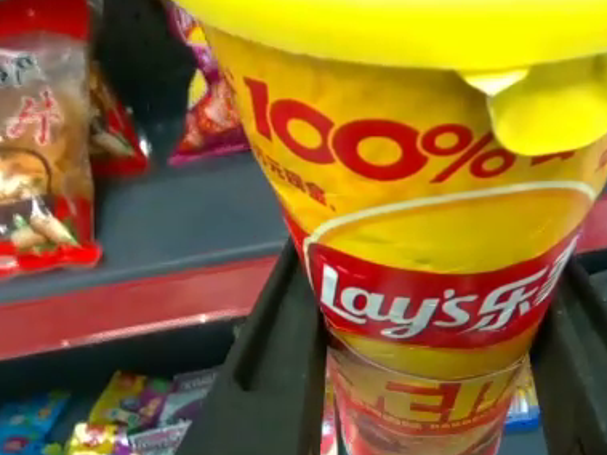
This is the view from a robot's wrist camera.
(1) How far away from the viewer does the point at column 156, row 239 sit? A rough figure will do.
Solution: Approximately 17 in.
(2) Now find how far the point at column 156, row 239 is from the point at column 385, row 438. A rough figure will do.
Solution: Approximately 14 in.
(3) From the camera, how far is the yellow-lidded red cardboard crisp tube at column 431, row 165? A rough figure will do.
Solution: Approximately 2 in.
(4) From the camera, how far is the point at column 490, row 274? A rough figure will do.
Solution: Approximately 3 in.
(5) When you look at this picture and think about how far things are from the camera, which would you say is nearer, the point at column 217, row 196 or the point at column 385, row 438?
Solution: The point at column 385, row 438.
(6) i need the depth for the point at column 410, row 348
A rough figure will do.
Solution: Approximately 3 in.
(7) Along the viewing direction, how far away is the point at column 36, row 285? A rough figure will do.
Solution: Approximately 17 in.
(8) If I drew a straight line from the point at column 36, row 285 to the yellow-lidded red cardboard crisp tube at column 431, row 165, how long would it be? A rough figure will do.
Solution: Approximately 17 in.
